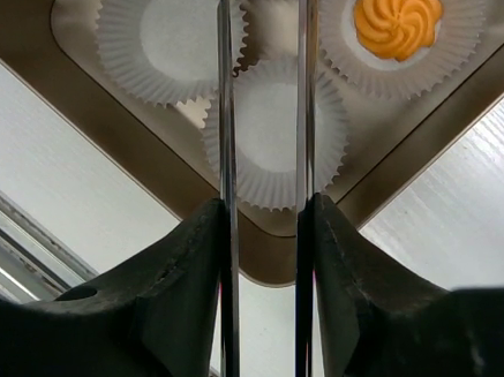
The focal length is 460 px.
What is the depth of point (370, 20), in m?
0.21
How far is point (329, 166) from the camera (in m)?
0.22
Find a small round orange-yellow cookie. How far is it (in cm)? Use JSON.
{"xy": [399, 10], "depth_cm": 21.1}
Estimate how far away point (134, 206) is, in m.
0.26
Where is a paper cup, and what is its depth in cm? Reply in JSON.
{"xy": [156, 34], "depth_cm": 23.0}
